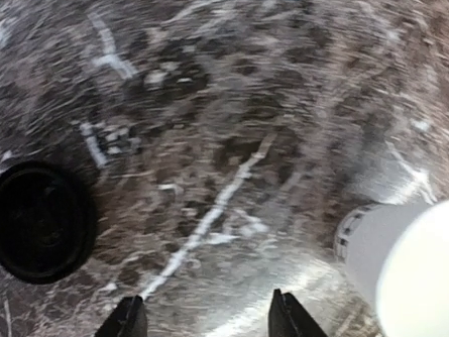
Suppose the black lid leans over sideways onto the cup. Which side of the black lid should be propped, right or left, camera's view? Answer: right
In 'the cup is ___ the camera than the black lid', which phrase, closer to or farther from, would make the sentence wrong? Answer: farther from
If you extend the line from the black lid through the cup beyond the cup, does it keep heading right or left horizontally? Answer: right
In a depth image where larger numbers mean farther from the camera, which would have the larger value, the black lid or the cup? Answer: the black lid
